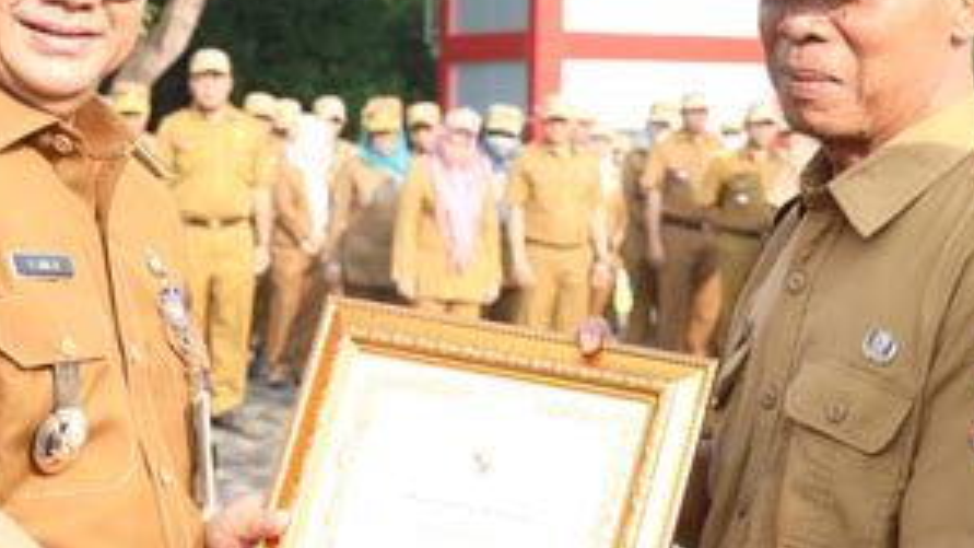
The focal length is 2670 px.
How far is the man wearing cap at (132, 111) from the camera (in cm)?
1668.8
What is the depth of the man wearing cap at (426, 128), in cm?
1798.4
